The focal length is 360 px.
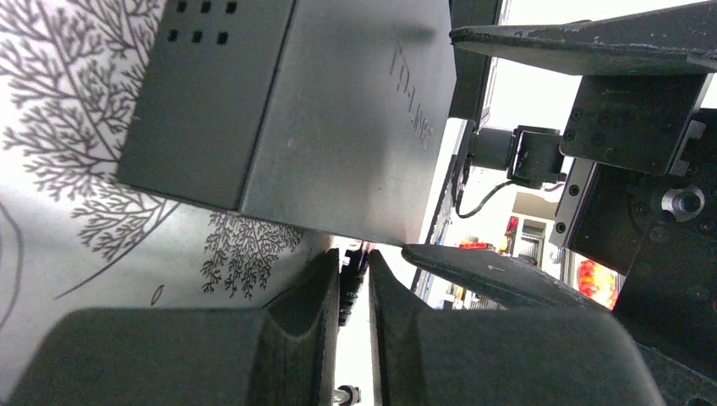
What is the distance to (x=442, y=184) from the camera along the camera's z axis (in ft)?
1.458

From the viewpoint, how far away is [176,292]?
7.5 centimetres

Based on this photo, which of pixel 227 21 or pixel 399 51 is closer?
pixel 227 21

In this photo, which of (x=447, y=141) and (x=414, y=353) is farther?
(x=447, y=141)

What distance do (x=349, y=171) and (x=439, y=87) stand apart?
0.319 feet

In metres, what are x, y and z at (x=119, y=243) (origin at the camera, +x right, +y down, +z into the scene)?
(-0.041, 0.006, 0.061)

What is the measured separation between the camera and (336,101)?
72mm

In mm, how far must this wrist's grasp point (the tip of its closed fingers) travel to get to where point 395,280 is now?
44

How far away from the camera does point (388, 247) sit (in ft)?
0.799

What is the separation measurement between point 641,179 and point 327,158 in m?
0.158

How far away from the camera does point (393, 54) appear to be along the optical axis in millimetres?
97

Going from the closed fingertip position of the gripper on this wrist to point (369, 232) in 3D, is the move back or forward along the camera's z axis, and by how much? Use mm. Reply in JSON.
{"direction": "back", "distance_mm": 42}

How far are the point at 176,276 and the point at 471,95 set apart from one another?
24.7 cm

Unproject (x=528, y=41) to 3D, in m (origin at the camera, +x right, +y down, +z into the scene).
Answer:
(0.060, -0.059, 0.128)

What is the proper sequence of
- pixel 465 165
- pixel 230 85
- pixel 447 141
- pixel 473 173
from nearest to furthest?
pixel 230 85 → pixel 447 141 → pixel 465 165 → pixel 473 173

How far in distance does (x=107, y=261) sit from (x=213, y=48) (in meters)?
0.039

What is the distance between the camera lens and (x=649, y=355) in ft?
0.411

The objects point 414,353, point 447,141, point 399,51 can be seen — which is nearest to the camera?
point 414,353

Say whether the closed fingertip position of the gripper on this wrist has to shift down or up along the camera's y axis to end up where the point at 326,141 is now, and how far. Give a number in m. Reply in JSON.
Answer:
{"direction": "up", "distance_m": 0.032}

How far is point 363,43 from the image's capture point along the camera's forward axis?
0.078 m

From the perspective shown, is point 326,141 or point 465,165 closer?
point 326,141

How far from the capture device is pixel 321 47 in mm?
63

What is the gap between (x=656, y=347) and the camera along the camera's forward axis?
12.7cm

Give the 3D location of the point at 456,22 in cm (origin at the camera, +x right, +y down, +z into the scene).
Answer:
(6.8, -13.1, 25.7)

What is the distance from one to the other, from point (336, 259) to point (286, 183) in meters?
0.073

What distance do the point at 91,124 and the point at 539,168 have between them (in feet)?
1.785

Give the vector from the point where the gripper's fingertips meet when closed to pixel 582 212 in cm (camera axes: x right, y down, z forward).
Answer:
(11.2, -1.6, 3.0)
